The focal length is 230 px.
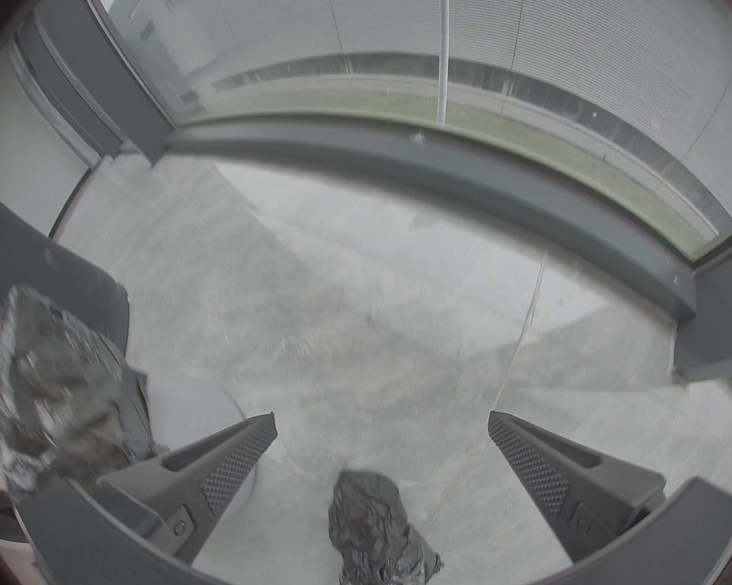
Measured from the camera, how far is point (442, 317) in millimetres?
218

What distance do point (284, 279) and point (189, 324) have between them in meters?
0.161

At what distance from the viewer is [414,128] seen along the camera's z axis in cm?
27.1

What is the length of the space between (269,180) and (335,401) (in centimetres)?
34.7

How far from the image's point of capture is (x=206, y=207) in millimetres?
361

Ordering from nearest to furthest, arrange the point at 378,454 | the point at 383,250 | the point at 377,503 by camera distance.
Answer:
1. the point at 377,503
2. the point at 378,454
3. the point at 383,250

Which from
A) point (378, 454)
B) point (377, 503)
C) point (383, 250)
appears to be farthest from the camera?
point (383, 250)

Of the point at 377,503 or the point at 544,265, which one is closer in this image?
the point at 377,503

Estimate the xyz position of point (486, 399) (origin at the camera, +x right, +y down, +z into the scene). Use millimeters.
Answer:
(112, 99, 183)

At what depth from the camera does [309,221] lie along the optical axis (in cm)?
29.1

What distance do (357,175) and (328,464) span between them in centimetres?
35.5

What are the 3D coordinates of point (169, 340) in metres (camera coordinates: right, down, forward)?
(-0.291, 0.067, 0.272)

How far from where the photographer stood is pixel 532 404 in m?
0.170

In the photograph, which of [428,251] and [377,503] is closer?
[377,503]

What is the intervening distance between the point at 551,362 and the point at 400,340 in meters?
0.156

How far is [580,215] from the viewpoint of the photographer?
0.617 feet

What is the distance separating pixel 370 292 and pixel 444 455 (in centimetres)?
17.6

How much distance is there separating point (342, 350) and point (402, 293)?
84mm

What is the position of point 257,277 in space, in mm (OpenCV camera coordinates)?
(-137, -20, 275)

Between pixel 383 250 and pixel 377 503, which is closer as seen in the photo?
pixel 377 503

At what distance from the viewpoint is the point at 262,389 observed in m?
0.223

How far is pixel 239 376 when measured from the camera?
233 mm

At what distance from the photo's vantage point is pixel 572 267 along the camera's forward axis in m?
0.208
